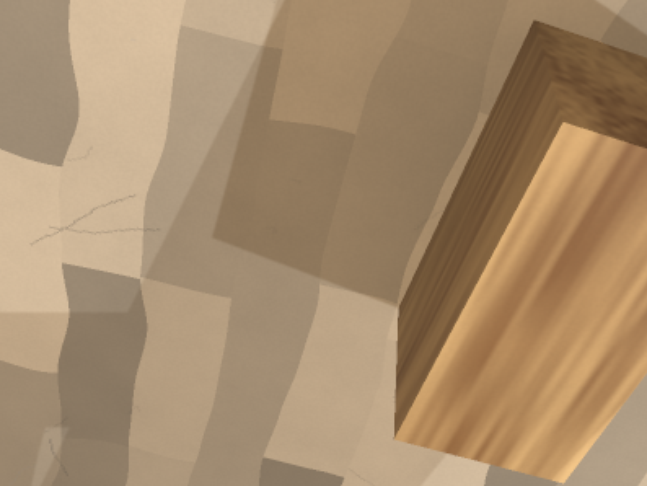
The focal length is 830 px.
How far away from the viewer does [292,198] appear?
19.8 cm

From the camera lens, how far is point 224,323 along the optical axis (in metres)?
0.23

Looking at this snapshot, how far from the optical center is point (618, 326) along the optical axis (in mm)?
157

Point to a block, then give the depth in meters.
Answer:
(571,253), 0.147 meters

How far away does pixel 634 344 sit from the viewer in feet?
0.52

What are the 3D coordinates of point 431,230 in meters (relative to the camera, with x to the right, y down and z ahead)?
(0.026, -0.003, 0.199)

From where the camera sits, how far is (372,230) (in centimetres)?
20.1

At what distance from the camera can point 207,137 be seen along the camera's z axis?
0.19 metres

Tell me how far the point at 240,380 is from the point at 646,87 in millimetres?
138

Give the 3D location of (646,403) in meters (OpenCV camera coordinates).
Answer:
(0.090, 0.045, 0.229)

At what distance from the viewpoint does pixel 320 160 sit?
19.0cm

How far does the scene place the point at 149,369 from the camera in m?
0.24
